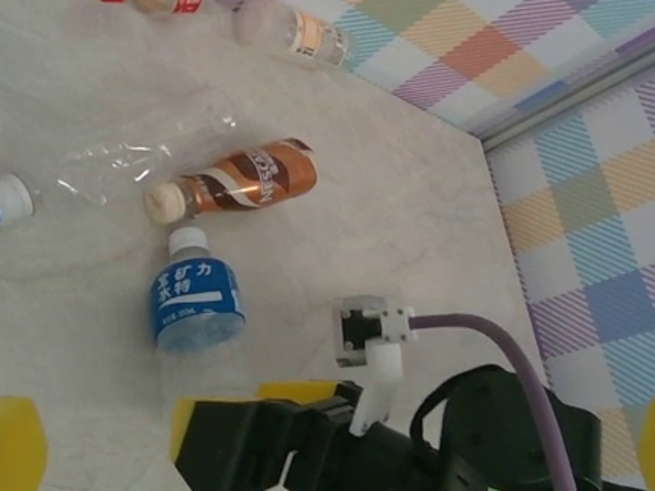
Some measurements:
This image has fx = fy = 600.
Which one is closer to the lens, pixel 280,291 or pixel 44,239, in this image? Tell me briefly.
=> Closer: pixel 44,239
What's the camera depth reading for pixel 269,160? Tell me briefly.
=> 531 millimetres, roughly.
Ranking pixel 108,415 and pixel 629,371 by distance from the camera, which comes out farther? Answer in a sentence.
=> Pixel 629,371, it's more distant.
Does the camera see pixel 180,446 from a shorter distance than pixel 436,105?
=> Yes
